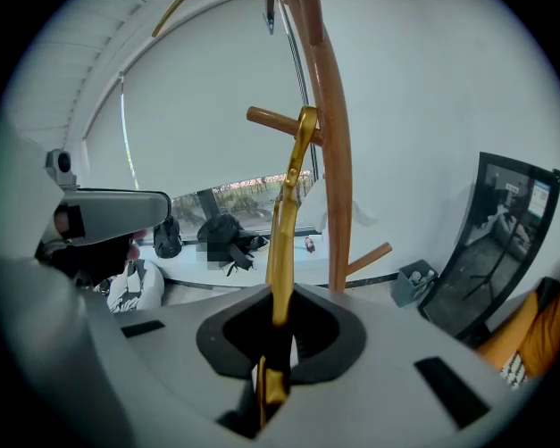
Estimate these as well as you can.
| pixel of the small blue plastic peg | not in view |
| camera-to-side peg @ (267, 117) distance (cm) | 12 |
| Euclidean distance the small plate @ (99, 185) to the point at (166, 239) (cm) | no small plate in view |
